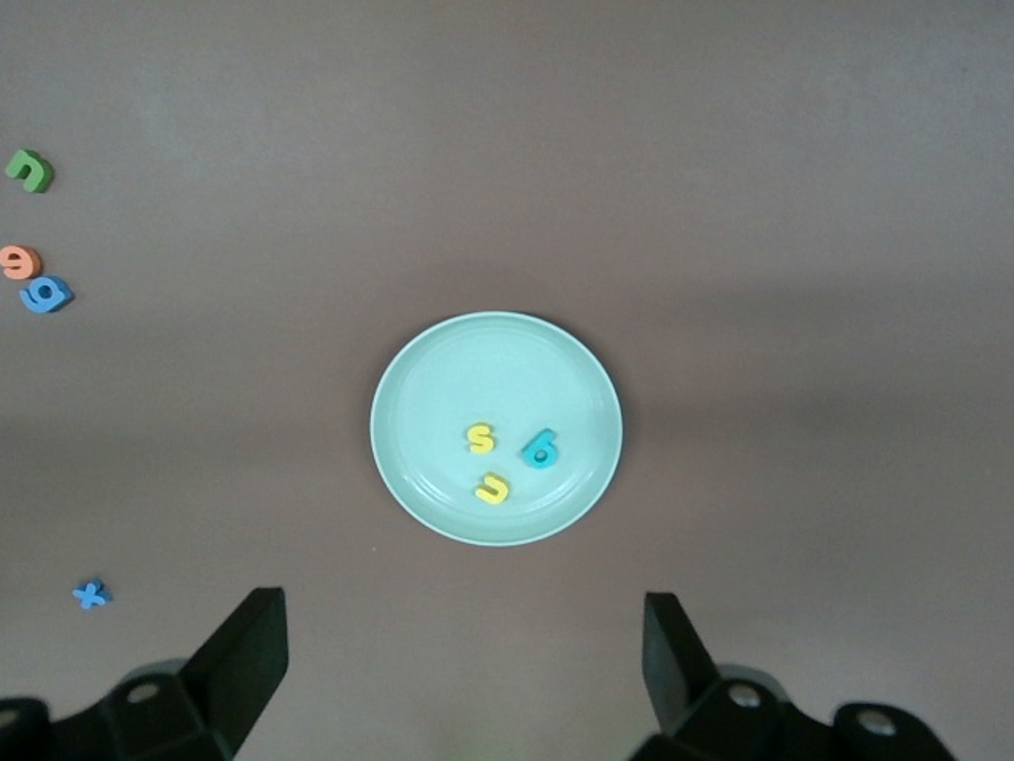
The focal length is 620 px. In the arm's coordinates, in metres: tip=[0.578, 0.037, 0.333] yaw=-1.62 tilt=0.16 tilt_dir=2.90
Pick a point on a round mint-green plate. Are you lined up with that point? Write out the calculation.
Round mint-green plate: pixel (504, 371)
Where the gripper would land: (506, 345)
Gap right in the picture ≈ -0.001 m
Gap up in the picture ≈ -0.022 m
Picture right, in the arm's axes = (cos(yaw), sin(yaw)) = (cos(-1.62), sin(-1.62)) = (-0.049, -0.999)
Picture up, in the arm's axes = (-sin(yaw), cos(yaw)) = (0.999, -0.049)
Move = gap right × picture right + gap up × picture up = -0.001 × (-0.049, -0.999) + (-0.022) × (0.999, -0.049) = (-0.022, 0.002) m
Goal = tip + move = (0.578, 0.037) + (-0.022, 0.002) = (0.556, 0.039) m
Distance to move = √((-0.022)² + 0.002²) = 0.022 m
Lined up (within 0.02 m)? 0.022 ≥ 0.02, so no
